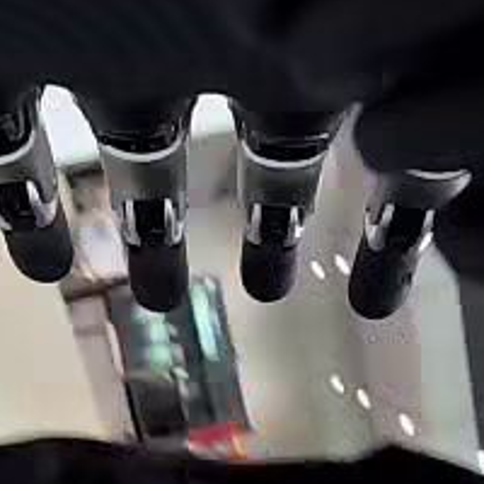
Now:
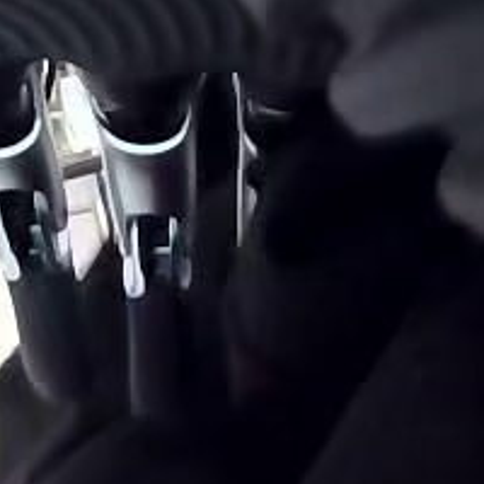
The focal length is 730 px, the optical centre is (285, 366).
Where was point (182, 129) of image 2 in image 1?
on the gripper
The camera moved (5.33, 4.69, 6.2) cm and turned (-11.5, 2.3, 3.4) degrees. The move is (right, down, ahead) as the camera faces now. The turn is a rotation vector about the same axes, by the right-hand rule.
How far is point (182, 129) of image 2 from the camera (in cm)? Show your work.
Match in image 1: it moves with the camera, so can't triangulate
Estimated depth ≈ 11.4 cm
